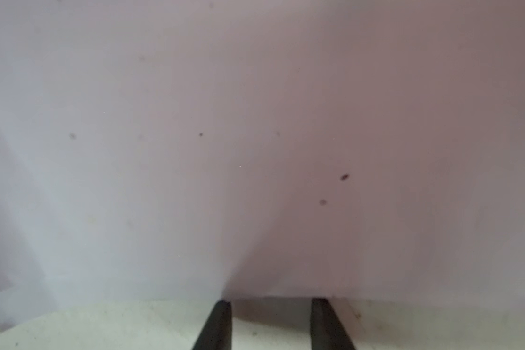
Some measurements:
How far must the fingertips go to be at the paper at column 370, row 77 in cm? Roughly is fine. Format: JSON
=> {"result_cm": 7}
